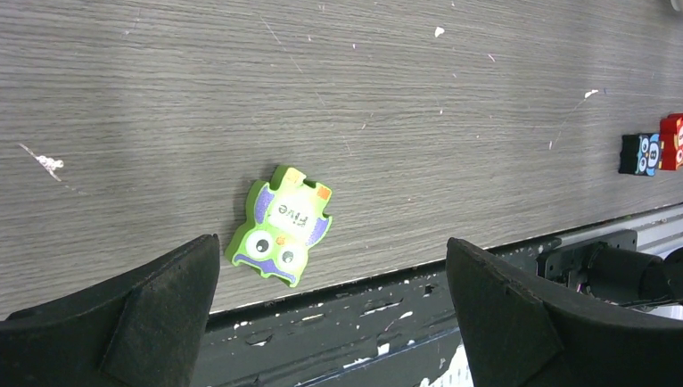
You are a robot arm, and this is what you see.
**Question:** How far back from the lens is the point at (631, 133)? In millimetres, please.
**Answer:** about 487mm

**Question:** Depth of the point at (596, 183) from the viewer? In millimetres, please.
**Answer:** about 457mm

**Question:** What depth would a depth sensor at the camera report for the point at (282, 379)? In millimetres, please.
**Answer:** about 270mm

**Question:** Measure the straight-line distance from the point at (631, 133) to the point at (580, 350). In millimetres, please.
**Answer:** about 540mm

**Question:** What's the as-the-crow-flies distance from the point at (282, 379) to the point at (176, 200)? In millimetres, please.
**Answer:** about 147mm

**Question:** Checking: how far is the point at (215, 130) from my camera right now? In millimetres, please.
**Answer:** about 231mm

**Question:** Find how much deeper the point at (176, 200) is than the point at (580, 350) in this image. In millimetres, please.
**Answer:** about 157mm

